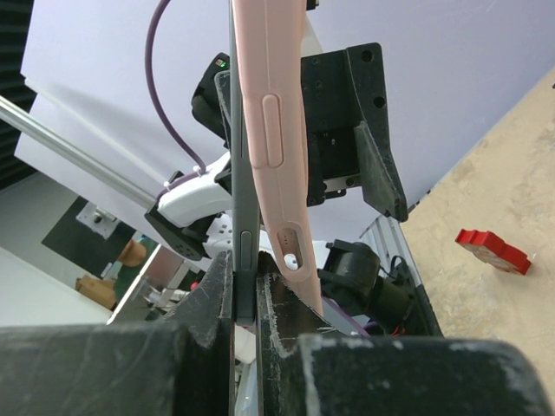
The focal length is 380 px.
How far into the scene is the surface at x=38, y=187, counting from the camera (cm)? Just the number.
349.7
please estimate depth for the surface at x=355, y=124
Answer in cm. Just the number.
25.1
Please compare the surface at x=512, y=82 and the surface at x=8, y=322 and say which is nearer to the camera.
surface at x=512, y=82
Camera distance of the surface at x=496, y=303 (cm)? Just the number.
45.4
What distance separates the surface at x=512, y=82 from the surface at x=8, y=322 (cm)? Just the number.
305.8
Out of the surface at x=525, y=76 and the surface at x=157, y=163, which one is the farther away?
surface at x=157, y=163
